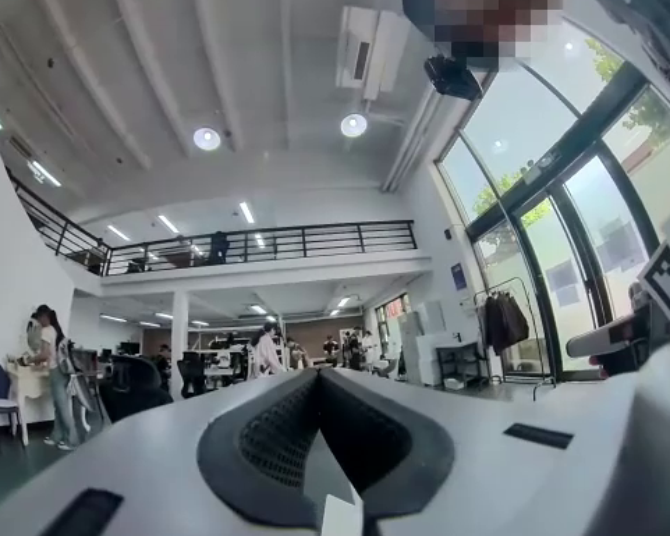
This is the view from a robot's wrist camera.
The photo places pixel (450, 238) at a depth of 3.70 m.
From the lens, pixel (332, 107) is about 4.05 m away.
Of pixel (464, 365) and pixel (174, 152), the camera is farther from pixel (174, 152).
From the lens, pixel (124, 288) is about 3.39 m away.
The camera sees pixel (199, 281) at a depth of 3.70 m.
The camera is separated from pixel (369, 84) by 2.98 m.
